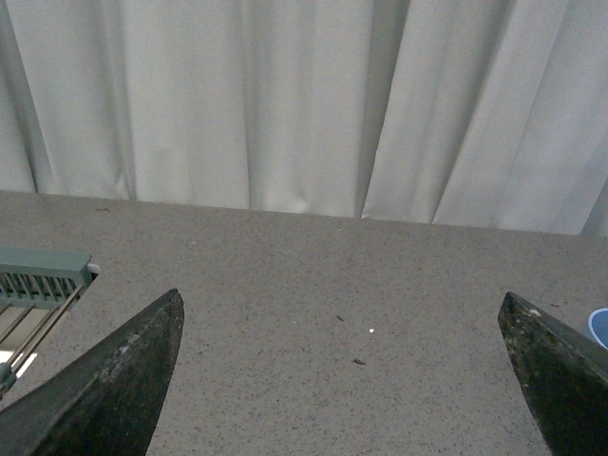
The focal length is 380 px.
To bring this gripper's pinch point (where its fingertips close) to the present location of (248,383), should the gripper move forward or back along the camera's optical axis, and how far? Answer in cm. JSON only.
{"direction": "forward", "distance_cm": 28.7}

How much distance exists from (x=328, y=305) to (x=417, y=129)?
11.73 inches

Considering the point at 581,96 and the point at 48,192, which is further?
the point at 48,192

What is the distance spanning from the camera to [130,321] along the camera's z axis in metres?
0.08

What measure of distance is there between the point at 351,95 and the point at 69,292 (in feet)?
1.54

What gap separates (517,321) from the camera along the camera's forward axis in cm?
9.1

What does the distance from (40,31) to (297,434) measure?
614 millimetres

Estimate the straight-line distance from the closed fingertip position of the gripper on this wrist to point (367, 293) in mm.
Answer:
421

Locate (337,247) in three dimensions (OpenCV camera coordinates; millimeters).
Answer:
(54, 21, 595)

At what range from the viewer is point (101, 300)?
47.8 cm

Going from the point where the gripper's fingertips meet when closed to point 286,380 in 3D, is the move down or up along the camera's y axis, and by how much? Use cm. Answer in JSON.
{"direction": "down", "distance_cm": 13.4}

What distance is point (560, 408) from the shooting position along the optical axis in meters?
0.08

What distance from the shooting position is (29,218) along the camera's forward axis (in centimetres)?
62.3

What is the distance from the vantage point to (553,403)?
0.262ft

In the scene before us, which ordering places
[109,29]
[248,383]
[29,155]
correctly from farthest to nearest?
[29,155], [109,29], [248,383]

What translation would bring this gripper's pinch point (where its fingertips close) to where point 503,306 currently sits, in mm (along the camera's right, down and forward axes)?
(42, 1, -3)

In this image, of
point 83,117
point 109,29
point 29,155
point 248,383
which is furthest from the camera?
point 29,155

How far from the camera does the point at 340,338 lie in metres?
0.44

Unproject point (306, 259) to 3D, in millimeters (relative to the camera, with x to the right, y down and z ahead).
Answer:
(5, 38, 565)

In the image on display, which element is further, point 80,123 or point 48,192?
point 48,192

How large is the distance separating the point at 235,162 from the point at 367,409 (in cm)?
42.0

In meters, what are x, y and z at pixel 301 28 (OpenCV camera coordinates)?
(-0.002, -0.277, 0.509)

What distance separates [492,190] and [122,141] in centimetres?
61.4

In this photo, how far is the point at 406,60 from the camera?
1.671 feet

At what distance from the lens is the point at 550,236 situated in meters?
0.66

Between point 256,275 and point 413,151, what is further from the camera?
point 413,151

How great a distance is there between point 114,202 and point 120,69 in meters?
0.23
